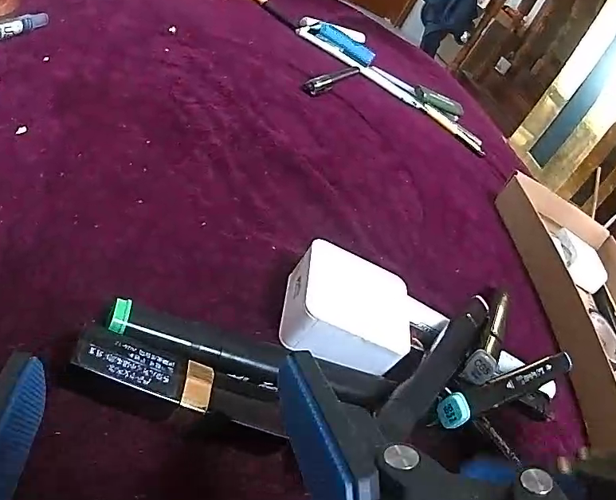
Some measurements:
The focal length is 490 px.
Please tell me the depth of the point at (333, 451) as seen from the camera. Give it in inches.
3.4 inches
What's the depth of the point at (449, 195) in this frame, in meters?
0.397 meters
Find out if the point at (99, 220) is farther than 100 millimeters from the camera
yes
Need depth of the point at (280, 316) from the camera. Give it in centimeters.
19.8 centimeters
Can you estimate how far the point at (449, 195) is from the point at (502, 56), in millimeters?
3643 millimeters
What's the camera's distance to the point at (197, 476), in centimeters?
13.5 centimeters
